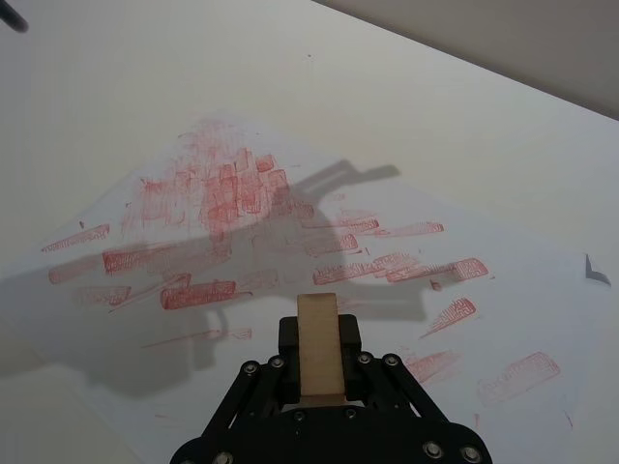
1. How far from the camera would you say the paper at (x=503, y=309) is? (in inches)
The camera is 7.9 in from the paper at (x=503, y=309).
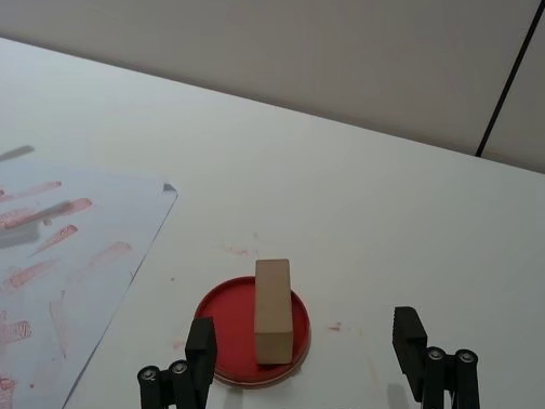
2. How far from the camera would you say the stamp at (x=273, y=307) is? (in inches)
The camera is 8.5 in from the stamp at (x=273, y=307).
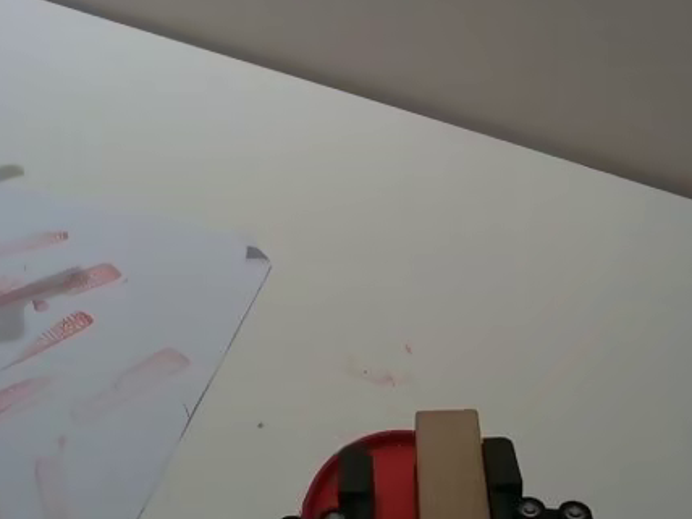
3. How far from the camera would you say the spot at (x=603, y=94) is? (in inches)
The camera is 13.6 in from the spot at (x=603, y=94).
